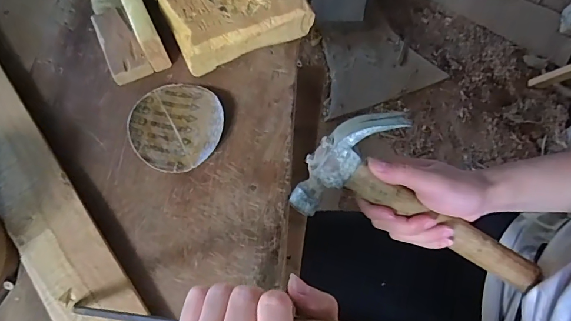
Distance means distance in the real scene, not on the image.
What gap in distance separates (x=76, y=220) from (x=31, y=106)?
0.138 m

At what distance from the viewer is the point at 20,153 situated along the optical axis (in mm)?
359

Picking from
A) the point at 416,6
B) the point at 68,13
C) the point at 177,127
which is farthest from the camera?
the point at 416,6

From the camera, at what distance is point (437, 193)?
0.340m

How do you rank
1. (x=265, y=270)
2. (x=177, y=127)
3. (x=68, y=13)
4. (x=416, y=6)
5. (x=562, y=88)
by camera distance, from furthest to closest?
(x=416, y=6) > (x=562, y=88) > (x=68, y=13) > (x=177, y=127) > (x=265, y=270)

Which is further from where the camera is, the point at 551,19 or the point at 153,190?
the point at 551,19

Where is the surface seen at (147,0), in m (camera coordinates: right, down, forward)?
(-0.150, -0.174, 0.428)

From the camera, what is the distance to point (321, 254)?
1.752 ft

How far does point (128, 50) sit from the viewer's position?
0.399 meters

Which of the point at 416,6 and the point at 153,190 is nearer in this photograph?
the point at 153,190

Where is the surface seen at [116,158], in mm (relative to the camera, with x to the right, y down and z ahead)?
(-160, -2, 373)

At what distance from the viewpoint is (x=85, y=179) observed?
1.196 feet

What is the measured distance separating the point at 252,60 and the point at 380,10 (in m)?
1.008

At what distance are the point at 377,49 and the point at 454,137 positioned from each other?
361 mm

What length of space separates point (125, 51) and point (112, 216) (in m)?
0.167

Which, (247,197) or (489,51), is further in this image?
(489,51)

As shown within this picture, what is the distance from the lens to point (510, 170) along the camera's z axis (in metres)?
0.375

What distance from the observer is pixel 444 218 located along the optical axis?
370 mm

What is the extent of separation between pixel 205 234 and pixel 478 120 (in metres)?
1.076

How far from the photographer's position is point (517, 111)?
3.900ft

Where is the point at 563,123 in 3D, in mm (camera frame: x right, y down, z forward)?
(827, -111, 1174)

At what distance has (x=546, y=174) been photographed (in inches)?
14.94

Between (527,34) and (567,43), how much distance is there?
0.368ft
